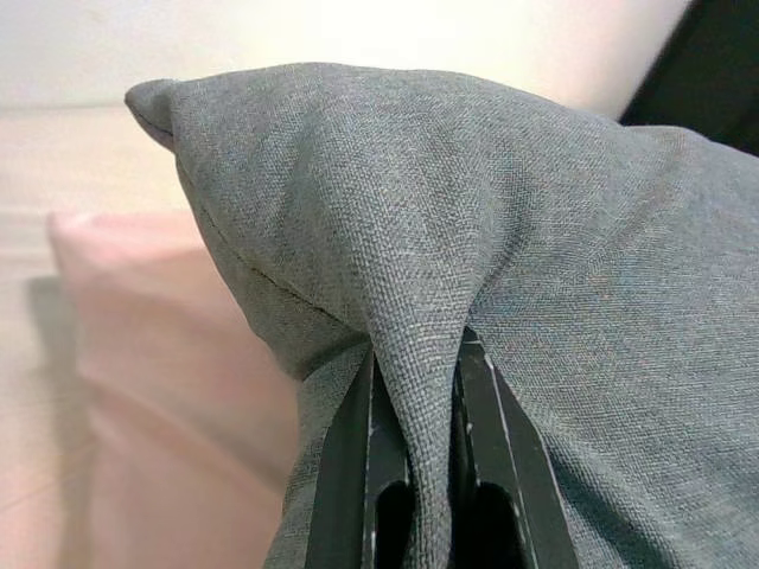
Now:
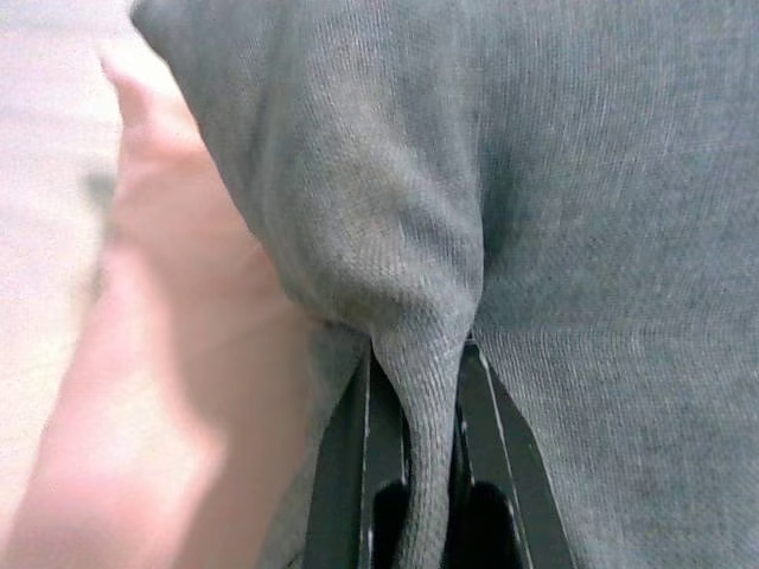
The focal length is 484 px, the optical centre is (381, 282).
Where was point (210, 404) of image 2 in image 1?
hidden
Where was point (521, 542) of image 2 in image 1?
on the gripper
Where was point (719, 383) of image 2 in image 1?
out of view
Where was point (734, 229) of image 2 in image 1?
out of view
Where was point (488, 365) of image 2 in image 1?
on the gripper
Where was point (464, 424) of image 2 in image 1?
on the gripper
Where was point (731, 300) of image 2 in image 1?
out of view
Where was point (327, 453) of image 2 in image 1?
on the gripper
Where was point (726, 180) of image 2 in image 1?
out of view
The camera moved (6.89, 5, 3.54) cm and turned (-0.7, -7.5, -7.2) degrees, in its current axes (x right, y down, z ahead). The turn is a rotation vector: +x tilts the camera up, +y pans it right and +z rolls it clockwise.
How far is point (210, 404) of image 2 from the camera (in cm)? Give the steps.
In image 1: hidden, so can't triangulate
Depth ≈ 15.5 cm
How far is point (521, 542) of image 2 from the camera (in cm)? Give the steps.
In image 1: it moves with the camera, so can't triangulate
Depth ≈ 5.9 cm
